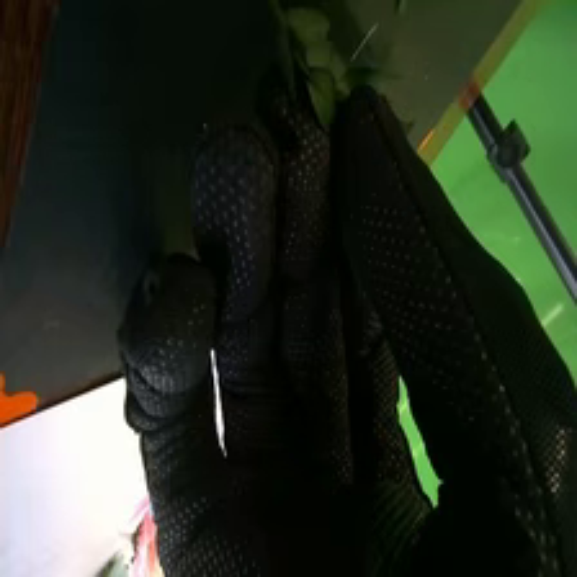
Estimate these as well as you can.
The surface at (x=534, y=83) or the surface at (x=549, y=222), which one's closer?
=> The surface at (x=549, y=222).
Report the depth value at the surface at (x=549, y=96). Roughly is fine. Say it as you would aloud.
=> Ninety-eight centimetres.
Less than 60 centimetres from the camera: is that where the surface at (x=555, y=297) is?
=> No.
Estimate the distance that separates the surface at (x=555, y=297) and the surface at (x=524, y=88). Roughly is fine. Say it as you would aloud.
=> Forty-three centimetres.
